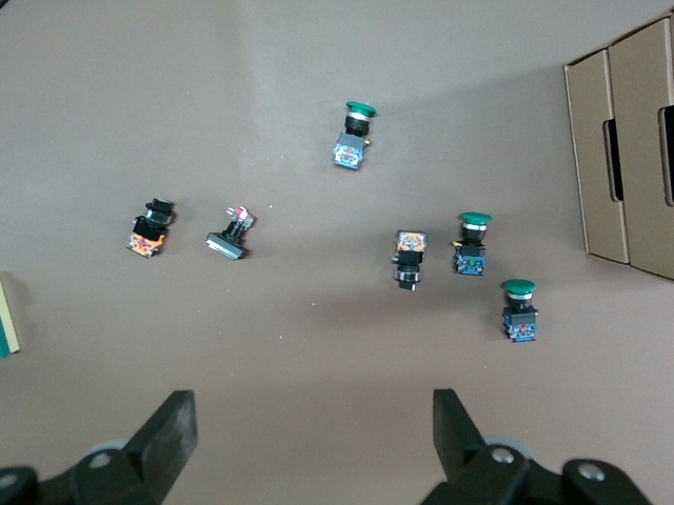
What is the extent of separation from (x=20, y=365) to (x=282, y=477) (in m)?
0.426

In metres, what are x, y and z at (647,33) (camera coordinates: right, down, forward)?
(0.272, -0.196, 0.358)

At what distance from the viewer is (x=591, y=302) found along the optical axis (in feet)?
1.784

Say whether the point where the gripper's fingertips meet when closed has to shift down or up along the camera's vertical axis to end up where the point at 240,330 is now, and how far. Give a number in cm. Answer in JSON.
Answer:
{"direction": "down", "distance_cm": 4.9}

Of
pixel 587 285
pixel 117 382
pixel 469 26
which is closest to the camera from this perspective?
pixel 469 26

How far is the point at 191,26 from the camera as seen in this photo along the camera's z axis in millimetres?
507

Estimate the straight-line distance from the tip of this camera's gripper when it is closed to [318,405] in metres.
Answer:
0.457

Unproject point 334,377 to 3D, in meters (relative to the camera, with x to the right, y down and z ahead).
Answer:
(-0.008, 0.176, 0.581)

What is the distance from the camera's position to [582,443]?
0.582 m

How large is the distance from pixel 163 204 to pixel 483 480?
520mm

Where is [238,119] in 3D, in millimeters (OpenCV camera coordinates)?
(-130, -174, 524)

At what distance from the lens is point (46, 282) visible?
1.889 ft

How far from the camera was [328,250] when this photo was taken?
54.9 centimetres

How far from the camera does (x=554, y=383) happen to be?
567 millimetres

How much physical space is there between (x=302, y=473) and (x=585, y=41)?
700 mm

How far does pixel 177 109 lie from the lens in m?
0.525

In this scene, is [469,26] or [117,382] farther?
[117,382]

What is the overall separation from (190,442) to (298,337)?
0.429 meters

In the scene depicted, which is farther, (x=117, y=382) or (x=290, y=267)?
(x=117, y=382)

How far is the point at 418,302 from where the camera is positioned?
1.822 ft

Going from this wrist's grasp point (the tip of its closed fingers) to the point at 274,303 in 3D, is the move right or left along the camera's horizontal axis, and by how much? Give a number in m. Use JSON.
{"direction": "left", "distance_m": 0.080}

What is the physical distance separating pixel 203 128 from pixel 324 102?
161mm

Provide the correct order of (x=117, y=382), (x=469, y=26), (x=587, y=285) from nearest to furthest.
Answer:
(x=469, y=26), (x=587, y=285), (x=117, y=382)

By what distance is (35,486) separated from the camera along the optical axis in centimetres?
10.3

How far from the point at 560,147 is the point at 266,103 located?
14.83 inches

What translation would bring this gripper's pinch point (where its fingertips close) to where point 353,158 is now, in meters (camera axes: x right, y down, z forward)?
(0.027, -0.177, 0.336)

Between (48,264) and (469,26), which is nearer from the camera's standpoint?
(469,26)
